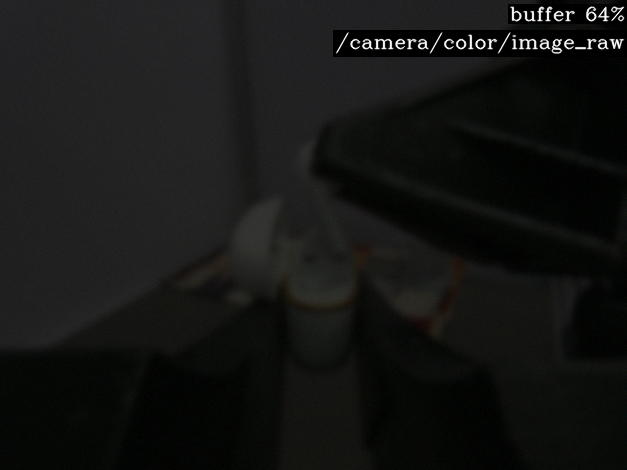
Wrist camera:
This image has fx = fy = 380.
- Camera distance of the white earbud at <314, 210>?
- 10.0 centimeters.
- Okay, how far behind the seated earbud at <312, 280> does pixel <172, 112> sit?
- 68.2 centimeters.
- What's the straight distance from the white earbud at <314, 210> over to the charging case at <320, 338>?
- 3.8 centimeters.
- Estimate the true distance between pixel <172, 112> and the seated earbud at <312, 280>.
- 79.4 centimeters.
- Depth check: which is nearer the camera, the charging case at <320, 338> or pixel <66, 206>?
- The charging case at <320, 338>.
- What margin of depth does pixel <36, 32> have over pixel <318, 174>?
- 46.6 centimeters.
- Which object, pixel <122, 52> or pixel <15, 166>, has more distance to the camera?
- Pixel <122, 52>.
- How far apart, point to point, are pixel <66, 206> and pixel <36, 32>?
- 26.1 centimeters.
